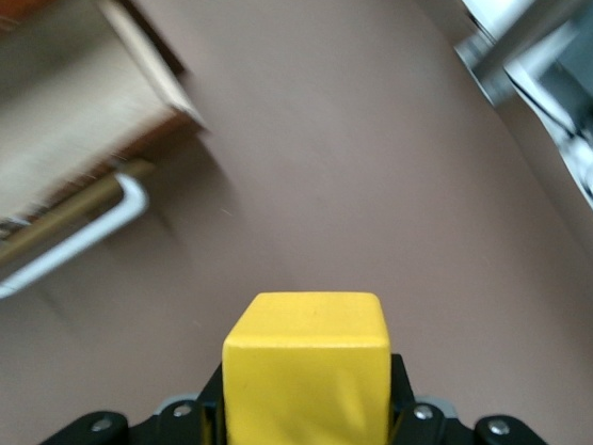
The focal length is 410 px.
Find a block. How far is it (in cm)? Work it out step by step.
Pixel: (306, 356)
Edges: (224, 386), (389, 386)
Span in the image = 389 − 224 = 165 px
Actual span ≈ 4.9 cm
Depth = focal length × actual span / span in the image = 410 × 4.9 / 165 = 12.2 cm
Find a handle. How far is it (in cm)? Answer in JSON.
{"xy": [133, 203], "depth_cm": 37.9}
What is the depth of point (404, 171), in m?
0.539
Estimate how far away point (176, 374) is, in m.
0.514
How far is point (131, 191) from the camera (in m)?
0.376
